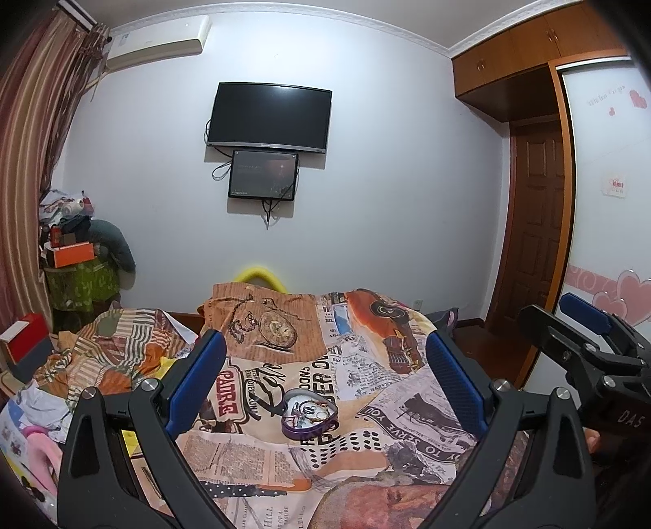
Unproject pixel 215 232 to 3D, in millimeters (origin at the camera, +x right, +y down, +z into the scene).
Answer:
(-692, -181, 1444)

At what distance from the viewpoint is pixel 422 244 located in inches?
69.91

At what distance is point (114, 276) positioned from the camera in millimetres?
1241

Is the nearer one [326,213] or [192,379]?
[192,379]

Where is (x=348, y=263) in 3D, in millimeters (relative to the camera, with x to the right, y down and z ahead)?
(153, 7, 1684)

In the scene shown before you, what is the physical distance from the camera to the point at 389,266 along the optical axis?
1757 mm

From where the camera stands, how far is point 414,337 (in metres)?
0.776

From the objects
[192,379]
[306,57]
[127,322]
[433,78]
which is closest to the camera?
[192,379]

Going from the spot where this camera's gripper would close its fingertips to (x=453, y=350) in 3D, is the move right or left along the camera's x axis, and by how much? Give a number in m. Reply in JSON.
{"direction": "right", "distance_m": 0.052}

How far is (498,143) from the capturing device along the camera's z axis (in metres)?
1.739

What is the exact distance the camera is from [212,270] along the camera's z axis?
4.893 ft

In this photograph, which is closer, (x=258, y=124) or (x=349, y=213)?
(x=258, y=124)

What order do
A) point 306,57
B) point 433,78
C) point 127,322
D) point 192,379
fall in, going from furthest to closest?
1. point 433,78
2. point 306,57
3. point 127,322
4. point 192,379

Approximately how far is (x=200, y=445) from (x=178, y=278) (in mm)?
1411

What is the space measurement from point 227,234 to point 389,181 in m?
1.116

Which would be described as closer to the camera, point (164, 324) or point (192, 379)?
point (192, 379)

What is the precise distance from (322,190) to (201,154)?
812 mm

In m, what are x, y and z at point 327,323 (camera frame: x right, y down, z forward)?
(0.004, 0.223, 0.885)

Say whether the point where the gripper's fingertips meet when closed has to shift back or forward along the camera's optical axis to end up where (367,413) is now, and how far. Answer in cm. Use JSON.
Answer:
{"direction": "forward", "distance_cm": 24.6}

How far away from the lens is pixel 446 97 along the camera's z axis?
5.044 feet

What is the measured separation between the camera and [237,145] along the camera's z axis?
129.2cm

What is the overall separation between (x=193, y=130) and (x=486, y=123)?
2.365 m

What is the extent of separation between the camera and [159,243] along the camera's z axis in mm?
1365

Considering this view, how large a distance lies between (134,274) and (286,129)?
1.402 meters

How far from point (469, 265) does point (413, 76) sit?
5.398ft

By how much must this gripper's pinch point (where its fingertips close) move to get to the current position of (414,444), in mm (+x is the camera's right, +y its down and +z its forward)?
(137, 248, 162)

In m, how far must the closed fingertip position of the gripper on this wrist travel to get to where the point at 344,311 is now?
0.838
